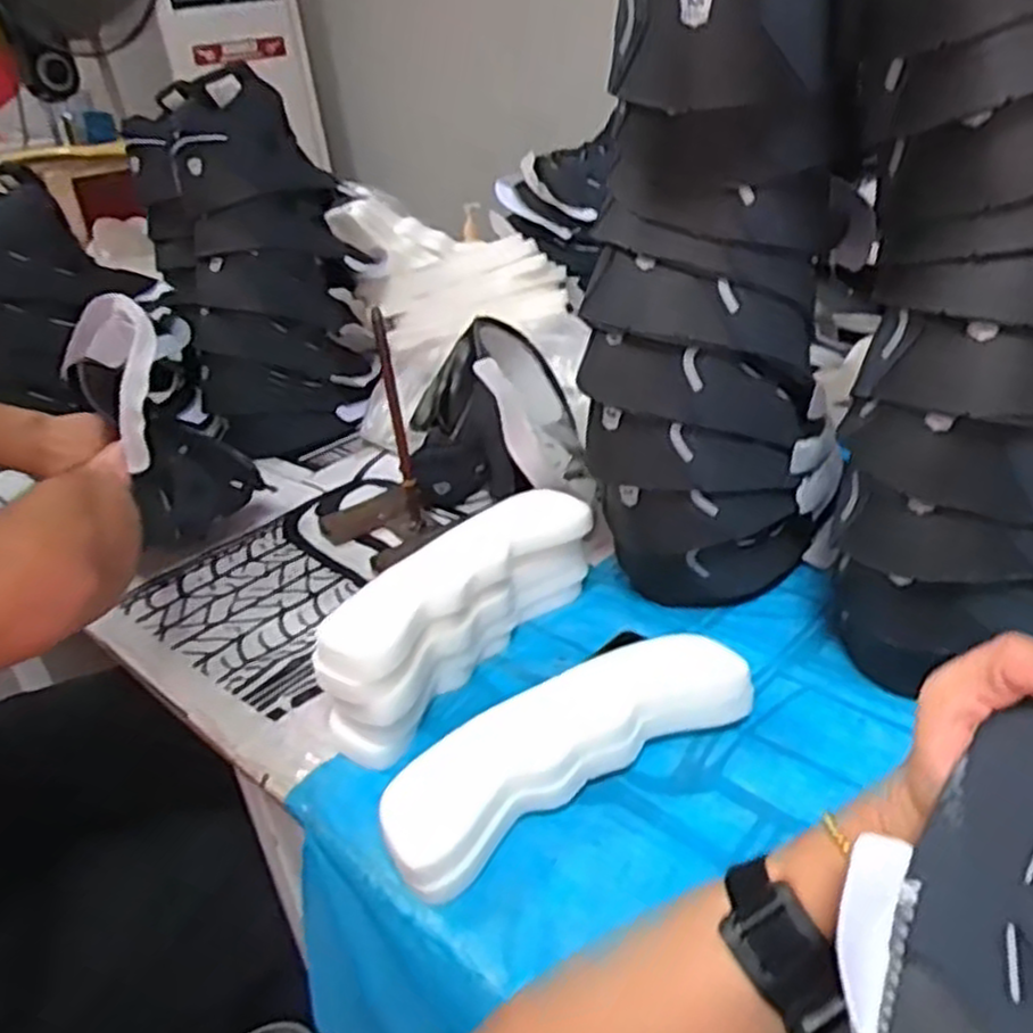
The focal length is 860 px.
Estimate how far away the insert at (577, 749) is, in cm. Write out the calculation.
Edge pixels: (389, 855), (725, 646)
Actual span ≈ 26.2 cm
Span in the image = √((725 - 389)² + (855 - 646)²) = 396 px
Distance from the camera = focal length × actual span / span in the image = 860 × 26.2 / 396 = 56.9 cm
